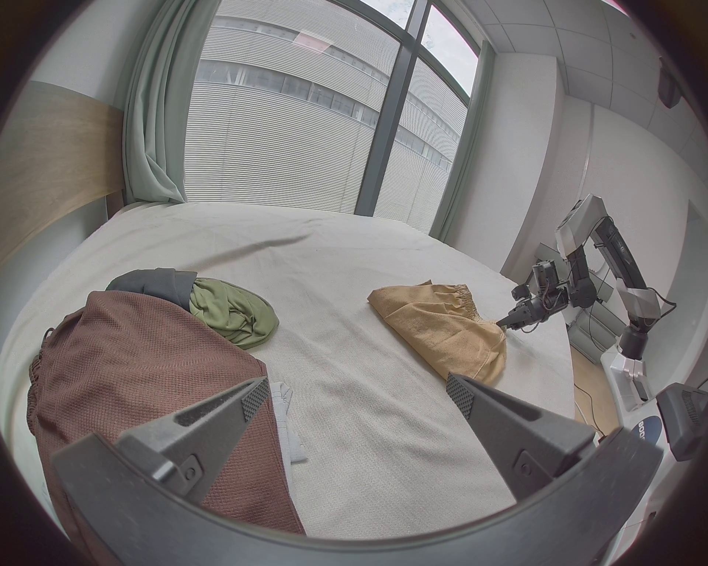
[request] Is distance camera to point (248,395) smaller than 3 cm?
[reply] nope
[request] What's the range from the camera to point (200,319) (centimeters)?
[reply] 19.3 cm
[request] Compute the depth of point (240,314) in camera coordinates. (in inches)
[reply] 8.9 in
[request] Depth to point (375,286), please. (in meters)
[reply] 0.443 m
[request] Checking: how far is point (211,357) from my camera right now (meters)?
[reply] 0.165 m
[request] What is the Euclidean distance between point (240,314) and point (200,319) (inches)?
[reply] 2.0 in
